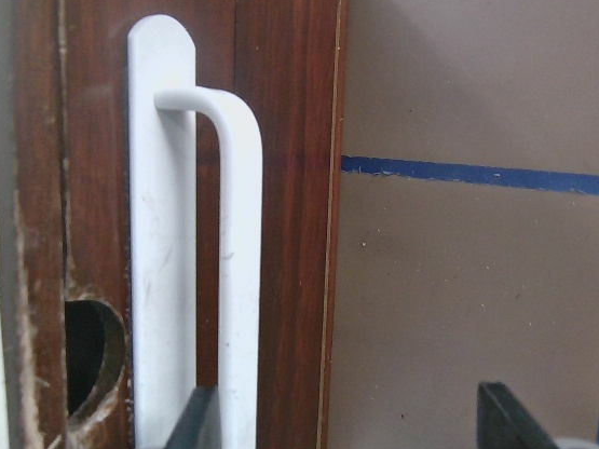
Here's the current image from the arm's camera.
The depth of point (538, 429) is 120 millimeters.
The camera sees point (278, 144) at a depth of 235 millimeters.
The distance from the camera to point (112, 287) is 151 millimeters.
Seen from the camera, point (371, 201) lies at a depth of 300 millimeters.
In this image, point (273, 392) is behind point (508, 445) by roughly 136 millimeters.
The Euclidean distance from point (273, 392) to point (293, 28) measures 181 millimeters.
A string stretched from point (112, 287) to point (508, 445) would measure 117 millimeters.
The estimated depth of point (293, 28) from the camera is 236 millimeters.
